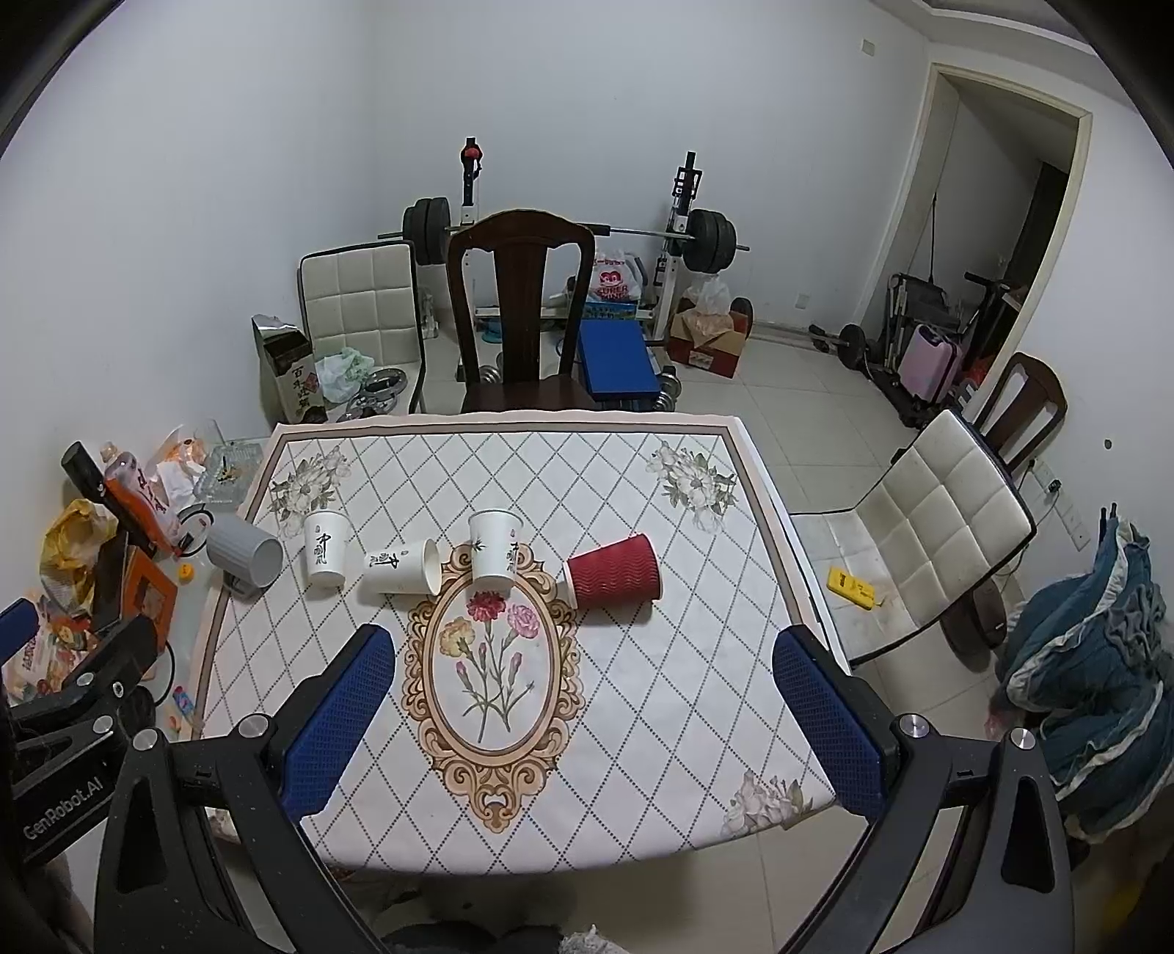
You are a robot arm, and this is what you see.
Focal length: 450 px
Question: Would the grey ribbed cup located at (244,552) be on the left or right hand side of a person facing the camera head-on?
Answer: Right

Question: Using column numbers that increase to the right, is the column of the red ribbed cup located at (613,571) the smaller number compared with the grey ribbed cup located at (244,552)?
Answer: No

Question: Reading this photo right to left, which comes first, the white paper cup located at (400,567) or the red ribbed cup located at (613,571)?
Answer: The red ribbed cup

